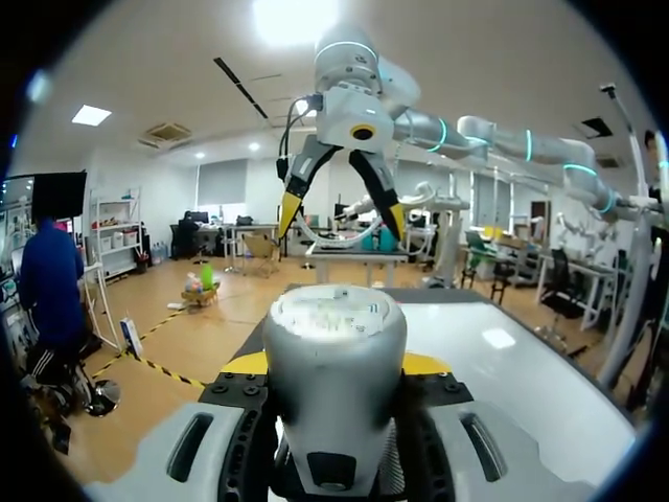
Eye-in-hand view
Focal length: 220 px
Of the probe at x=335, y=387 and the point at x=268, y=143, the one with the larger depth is the point at x=268, y=143.
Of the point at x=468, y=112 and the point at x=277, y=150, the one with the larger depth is the point at x=277, y=150.
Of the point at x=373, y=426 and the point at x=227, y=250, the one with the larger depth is the point at x=227, y=250.
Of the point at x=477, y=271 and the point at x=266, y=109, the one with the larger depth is the point at x=477, y=271.
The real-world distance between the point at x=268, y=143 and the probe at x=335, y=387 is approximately 4.86m.
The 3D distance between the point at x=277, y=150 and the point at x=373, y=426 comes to 5.23m.
